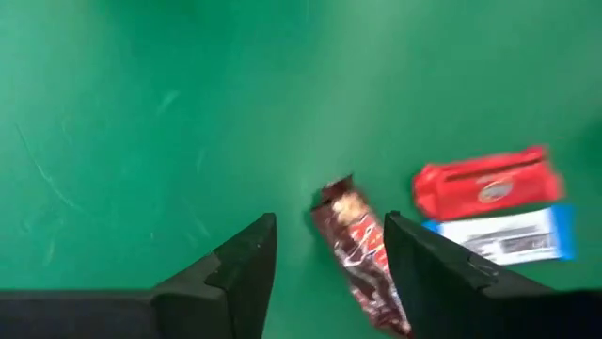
1. Which direction, right or left as seen in the image, should the dark brown candy bar at pixel 357,254 be nudged to get it closer to the red bar at pixel 487,184?
Right.
2. Suppose a pointer is wrongly resting on the red bar at pixel 487,184 instead of the dark brown candy bar at pixel 357,254. To fix it, should it slide right or left in the picture?
Left.
3. Pushing it toward the image centre, which direction does the blue-and-white bar at pixel 497,234 go: left or right?
Left.
4. If the hand sits mid-frame, which side of it, right or left, has less room to spare because of the blue-and-white bar at pixel 497,234?
Right.
